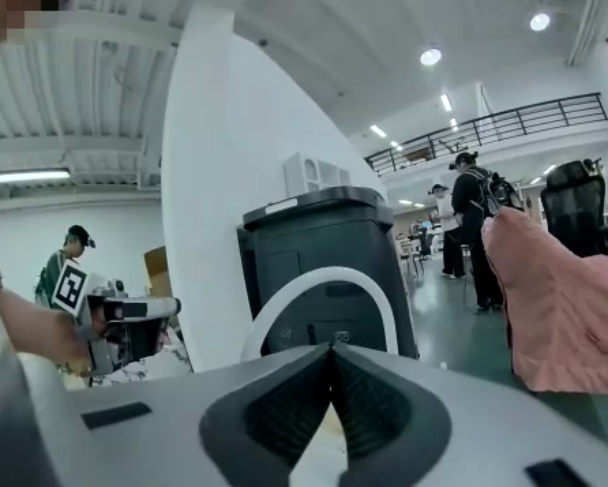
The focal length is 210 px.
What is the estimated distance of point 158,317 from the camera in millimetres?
255

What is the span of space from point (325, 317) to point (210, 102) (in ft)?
3.193

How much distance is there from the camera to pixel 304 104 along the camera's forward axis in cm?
256.2

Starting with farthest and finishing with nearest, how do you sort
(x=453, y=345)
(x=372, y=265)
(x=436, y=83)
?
(x=436, y=83), (x=453, y=345), (x=372, y=265)

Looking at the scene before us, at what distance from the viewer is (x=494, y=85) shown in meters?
3.012

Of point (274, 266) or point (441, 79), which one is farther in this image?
point (441, 79)

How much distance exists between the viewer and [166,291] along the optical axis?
1.528 meters

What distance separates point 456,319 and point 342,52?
5208 millimetres

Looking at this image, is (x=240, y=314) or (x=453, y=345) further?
(x=453, y=345)

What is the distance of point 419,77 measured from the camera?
12.322 ft

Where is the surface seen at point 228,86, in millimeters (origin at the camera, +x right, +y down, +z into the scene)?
(-377, -729, 822)

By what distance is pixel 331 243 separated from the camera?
2.102ft

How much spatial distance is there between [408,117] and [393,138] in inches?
29.36

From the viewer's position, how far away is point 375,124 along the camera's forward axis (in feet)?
17.680

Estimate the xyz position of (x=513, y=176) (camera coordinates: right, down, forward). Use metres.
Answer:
(5.014, -1.660, 3.366)

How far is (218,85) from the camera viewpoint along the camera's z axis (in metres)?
0.790

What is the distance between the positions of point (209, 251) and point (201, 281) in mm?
109

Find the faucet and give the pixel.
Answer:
(336, 276)
